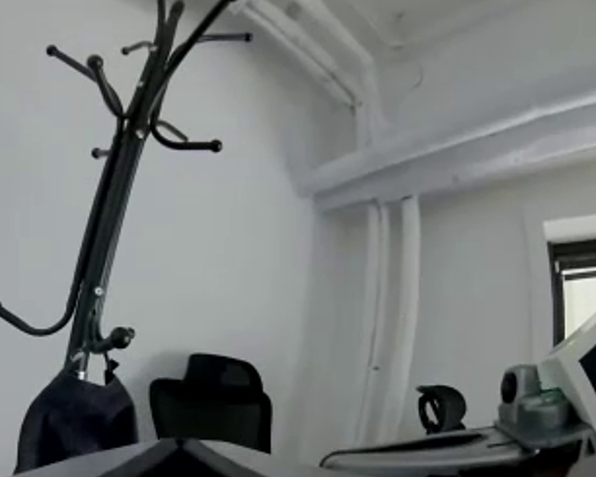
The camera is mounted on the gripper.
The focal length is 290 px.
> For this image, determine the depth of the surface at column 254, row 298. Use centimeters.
About 137 cm
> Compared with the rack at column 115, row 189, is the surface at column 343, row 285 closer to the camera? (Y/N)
N
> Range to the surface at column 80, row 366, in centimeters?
About 27 cm
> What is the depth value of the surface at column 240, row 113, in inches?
About 62 in
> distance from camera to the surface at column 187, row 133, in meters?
About 1.27 m
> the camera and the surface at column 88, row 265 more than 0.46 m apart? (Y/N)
N
